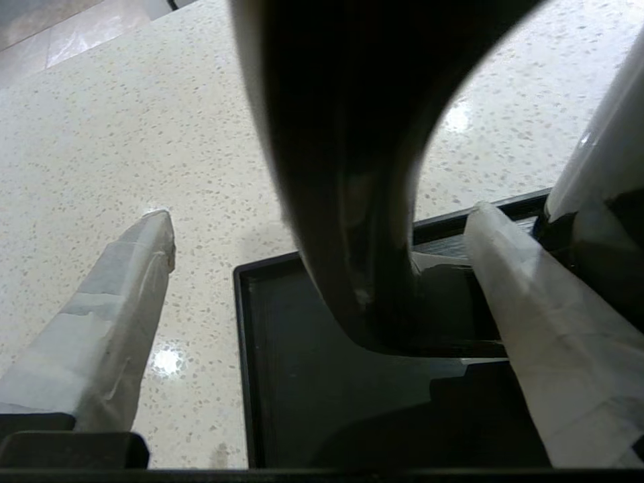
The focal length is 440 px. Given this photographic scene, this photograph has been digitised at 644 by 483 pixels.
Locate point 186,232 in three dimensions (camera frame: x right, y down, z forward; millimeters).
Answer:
(-102, -7, 318)

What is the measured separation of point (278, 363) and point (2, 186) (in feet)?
1.142

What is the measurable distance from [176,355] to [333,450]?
12.0cm

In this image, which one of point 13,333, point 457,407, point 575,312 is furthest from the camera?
point 13,333

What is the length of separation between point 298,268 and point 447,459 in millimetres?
128

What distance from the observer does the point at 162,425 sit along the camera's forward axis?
0.264m

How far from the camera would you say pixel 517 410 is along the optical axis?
21.7 centimetres

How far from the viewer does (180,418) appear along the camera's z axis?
0.263 m

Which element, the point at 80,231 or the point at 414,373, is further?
the point at 80,231

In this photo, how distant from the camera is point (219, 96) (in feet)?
1.199

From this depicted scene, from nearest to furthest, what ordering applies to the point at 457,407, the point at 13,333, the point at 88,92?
the point at 457,407, the point at 13,333, the point at 88,92

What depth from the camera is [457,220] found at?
0.839 feet

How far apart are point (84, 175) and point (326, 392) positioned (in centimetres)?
29.0

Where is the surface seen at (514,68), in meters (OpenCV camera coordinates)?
(0.127, -0.115, 0.306)

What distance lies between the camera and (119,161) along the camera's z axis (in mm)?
367

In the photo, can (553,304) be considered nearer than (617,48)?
Yes

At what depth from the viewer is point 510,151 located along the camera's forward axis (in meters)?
0.284

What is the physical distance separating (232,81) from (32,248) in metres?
0.226

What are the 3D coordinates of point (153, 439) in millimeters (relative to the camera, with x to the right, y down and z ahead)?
(-106, 124, 261)

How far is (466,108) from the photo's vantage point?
0.303 m

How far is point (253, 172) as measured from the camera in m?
0.323

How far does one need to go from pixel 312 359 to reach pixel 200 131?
8.33 inches

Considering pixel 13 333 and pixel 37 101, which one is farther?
pixel 37 101
